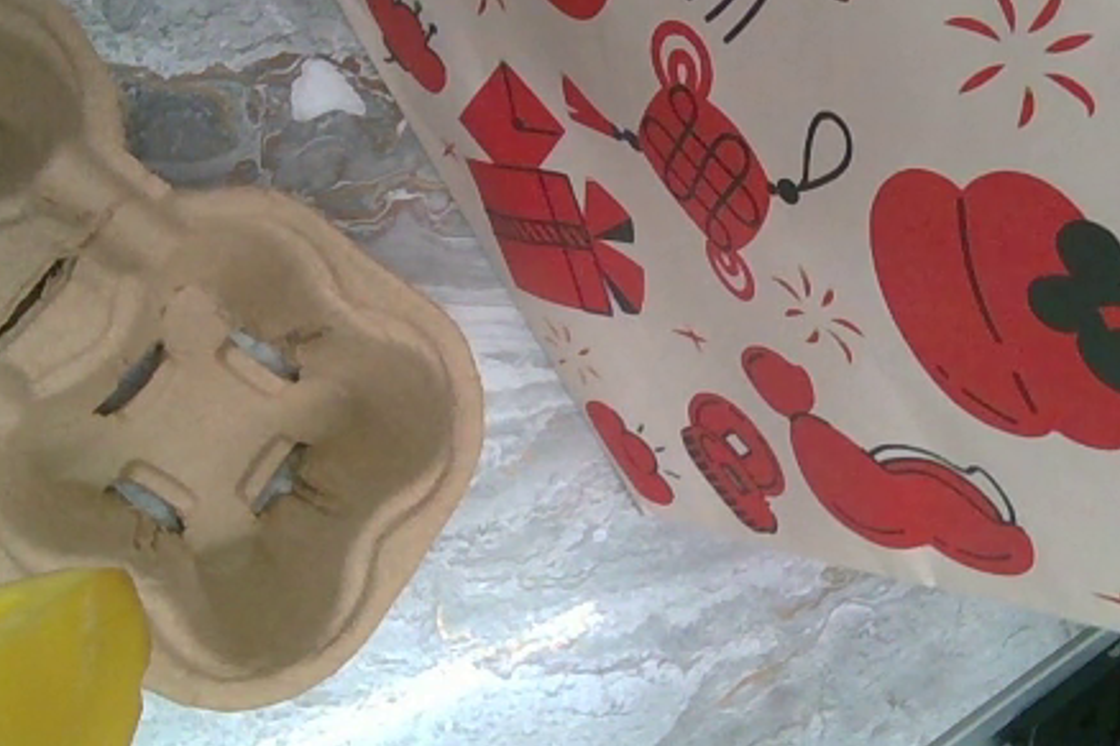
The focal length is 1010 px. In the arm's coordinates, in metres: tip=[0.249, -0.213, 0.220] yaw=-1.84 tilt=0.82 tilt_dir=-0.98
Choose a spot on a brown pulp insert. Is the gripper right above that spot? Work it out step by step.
Brown pulp insert: at (162, 381)
Spot straight below the gripper: (194, 470)
Gap right in the picture ≈ -0.010 m
Gap up in the picture ≈ 0.023 m
Picture right, in the arm's axes = (cos(yaw), sin(yaw)) = (cos(-1.84), sin(-1.84)) = (-0.266, -0.964)
Picture up, in the arm's axes = (-sin(yaw), cos(yaw)) = (0.964, -0.266)
Move = gap right · picture right + gap up · picture up = -0.010 · (-0.266, -0.964) + 0.023 · (0.964, -0.266) = (0.025, 0.004) m
New position = tip + move = (0.249, -0.213) + (0.025, 0.004) = (0.274, -0.209) m
Distance to move = √(0.025² + 0.004²) = 0.025 m
Lined up (within 0.02 m)? 0.025 ≥ 0.02, so no
